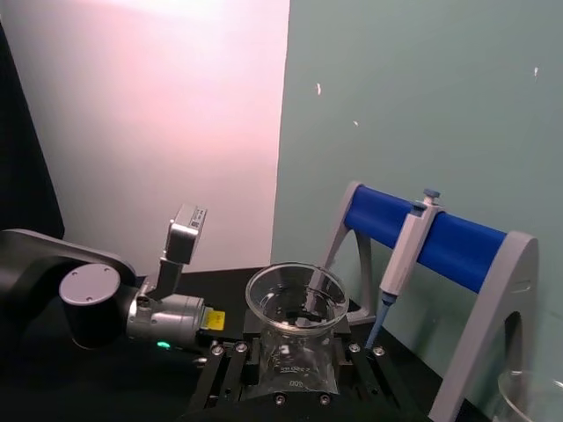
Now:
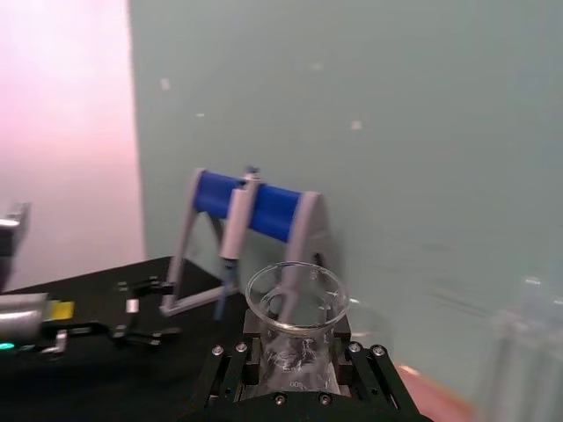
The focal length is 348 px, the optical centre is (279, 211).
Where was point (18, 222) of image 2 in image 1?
[198, 231]
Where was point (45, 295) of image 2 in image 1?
[201, 301]
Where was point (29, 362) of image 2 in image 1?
[174, 354]
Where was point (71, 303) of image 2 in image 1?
[223, 313]
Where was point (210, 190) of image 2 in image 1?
[366, 207]
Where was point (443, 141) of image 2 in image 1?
out of view
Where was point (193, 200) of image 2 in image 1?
[345, 215]
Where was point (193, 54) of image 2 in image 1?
[356, 58]
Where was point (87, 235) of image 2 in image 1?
[223, 230]
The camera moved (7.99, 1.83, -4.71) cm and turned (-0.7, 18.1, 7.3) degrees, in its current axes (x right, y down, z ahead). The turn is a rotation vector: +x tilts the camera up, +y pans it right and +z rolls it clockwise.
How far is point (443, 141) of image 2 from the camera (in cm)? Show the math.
In image 1: out of view, so can't triangulate
Depth ≈ 39.3 cm
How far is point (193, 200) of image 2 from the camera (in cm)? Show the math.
In image 1: (345, 215)
Lens distortion: small
Corrected for the turn = (345, 215) rotated by (0.7, -18.1, -7.3) degrees = (234, 209)
Parallax in x = 234 - 193 = 41 px
Pixels from centre = 234 - 279 = -45 px
Depth = (focal length * move right - pixels from centre * move ahead) / parallax = (348 * 7.99 - (-45) * (-4.71)) / 41 = (2780.52 - 211.95) / 41 = 2568.57 / 41 = 62.6 cm
